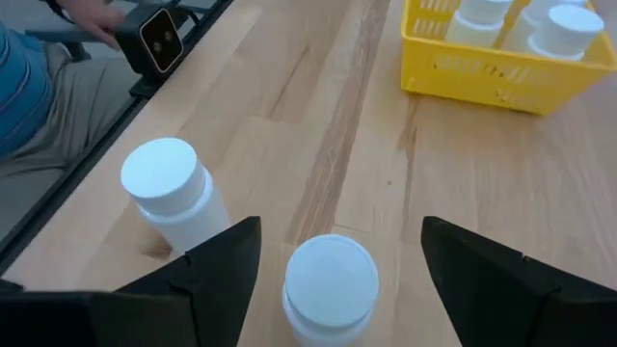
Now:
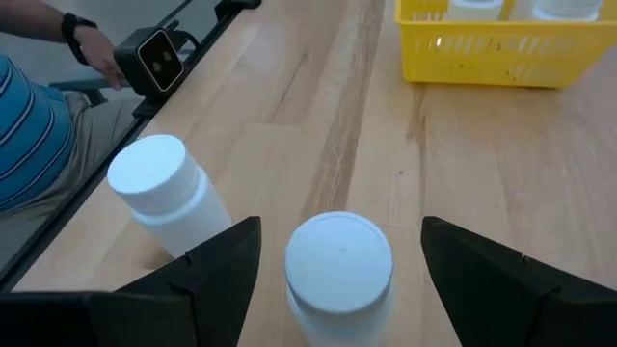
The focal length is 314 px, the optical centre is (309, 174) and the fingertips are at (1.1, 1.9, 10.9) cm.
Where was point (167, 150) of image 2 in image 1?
[178, 156]
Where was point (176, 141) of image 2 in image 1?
[187, 146]
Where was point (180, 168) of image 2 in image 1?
[191, 176]
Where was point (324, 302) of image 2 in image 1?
[319, 316]
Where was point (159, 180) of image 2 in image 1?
[172, 187]
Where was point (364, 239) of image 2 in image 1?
[358, 264]
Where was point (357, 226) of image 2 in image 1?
[349, 249]
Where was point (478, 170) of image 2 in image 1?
[458, 187]
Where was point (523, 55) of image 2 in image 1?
[513, 82]
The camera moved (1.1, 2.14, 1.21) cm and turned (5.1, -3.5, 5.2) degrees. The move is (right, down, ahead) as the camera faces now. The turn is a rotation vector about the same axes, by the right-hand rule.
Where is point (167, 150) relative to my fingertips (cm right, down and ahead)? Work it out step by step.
Match in image 1: (178, 156)
Lens distortion: small
Corrected for the turn = (178, 156) rotated by (-5.1, 3.5, -5.2) degrees = (200, 195)
Disparity in y = 195 - 150 = 45 px
Pixels from centre = 195 - 174 = 21 px
Depth = (focal length * move down - pixels from centre * move ahead) / disparity = (314 * 2.14 - 21 * 1.21) / 45 = (671.96 - 25.41) / 45 = 646.55 / 45 = 14.4 cm
Right of the camera = (x - centre x) * depth / focal length = (167 - 309) * 14.4 / 314 = -6.5 cm
Down from the camera = (y - centre y) * depth / focal length = (150 - 174) * 14.4 / 314 = -1.1 cm
From the fingertips = (right, down, depth) - fingertips = (-6.5, -1.1, 14.4) - (1.1, 1.9, 10.9) = (-7.6, -3.0, 3.5) cm
Between the fingers? no
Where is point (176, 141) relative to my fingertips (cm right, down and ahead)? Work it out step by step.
Match in image 1: (187, 146)
Lens distortion: small
Corrected for the turn = (187, 146) rotated by (-5.1, 3.5, -5.2) degrees = (208, 184)
Disparity in y = 184 - 141 = 43 px
Pixels from centre = 184 - 174 = 10 px
Depth = (focal length * move down - pixels from centre * move ahead) / disparity = (314 * 2.14 - 10 * 1.21) / 43 = (671.96 - 12.1) / 43 = 659.86 / 43 = 15.3 cm
Right of the camera = (x - centre x) * depth / focal length = (176 - 309) * 15.3 / 314 = -6.5 cm
Down from the camera = (y - centre y) * depth / focal length = (141 - 174) * 15.3 / 314 = -1.6 cm
From the fingertips = (right, down, depth) - fingertips = (-6.5, -1.6, 15.3) - (1.1, 1.9, 10.9) = (-7.6, -3.5, 4.4) cm
Between the fingers? no
